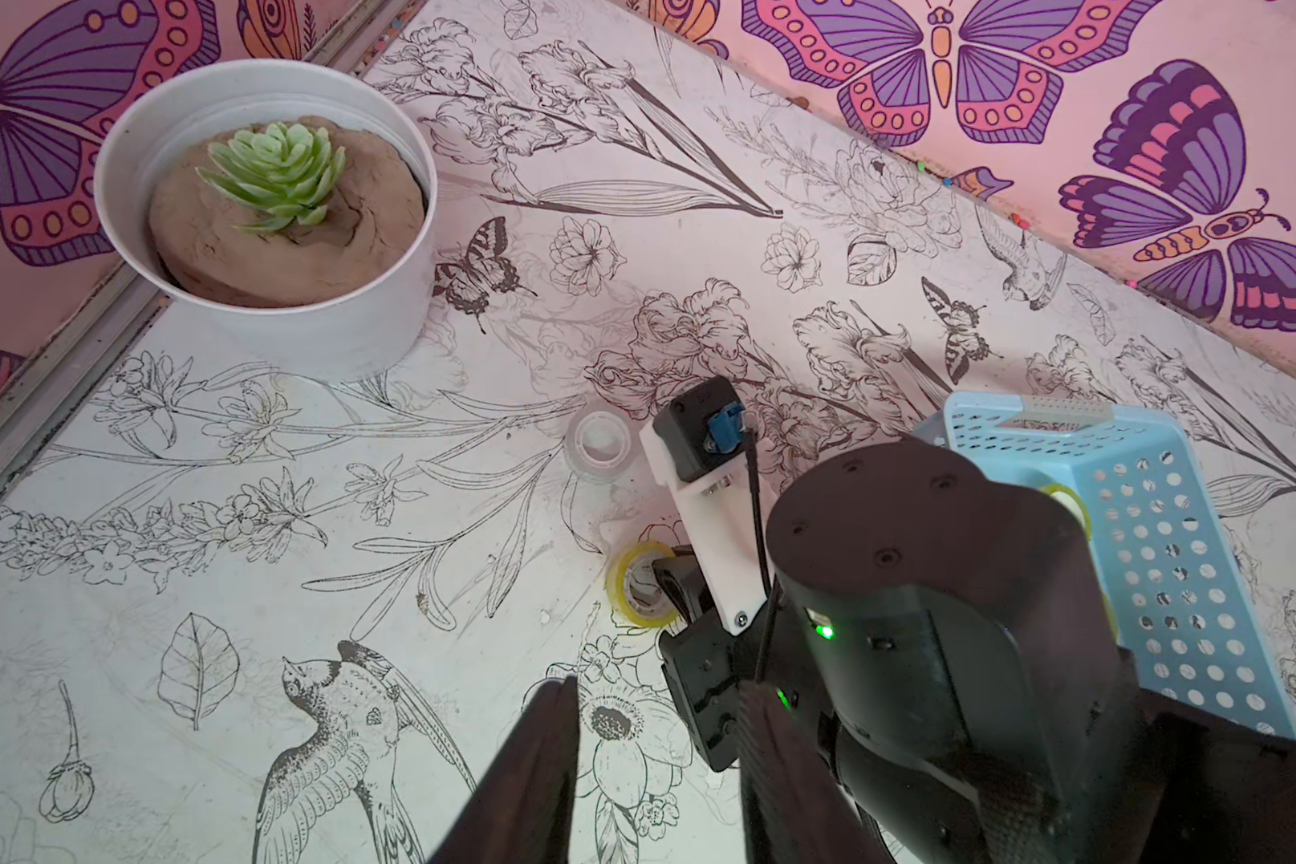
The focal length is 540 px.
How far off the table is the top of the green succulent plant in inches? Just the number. 4.8
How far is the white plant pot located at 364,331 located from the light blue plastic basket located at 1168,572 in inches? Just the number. 20.2
